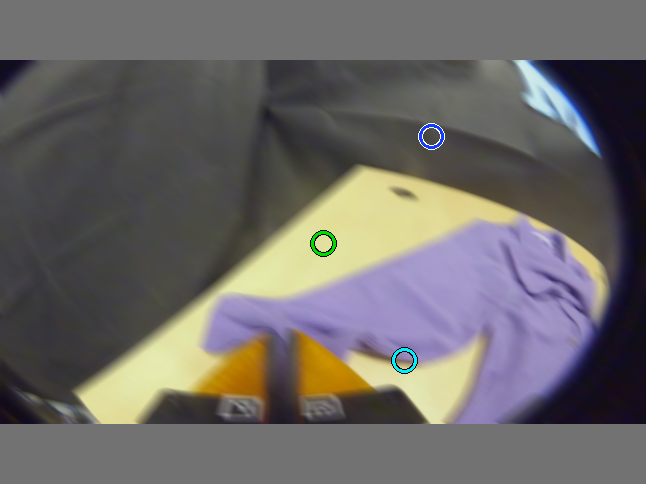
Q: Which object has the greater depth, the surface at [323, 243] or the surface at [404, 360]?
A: The surface at [323, 243]
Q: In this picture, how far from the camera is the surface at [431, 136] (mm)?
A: Approx. 562 mm
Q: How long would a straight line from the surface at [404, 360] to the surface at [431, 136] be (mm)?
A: Approx. 673 mm
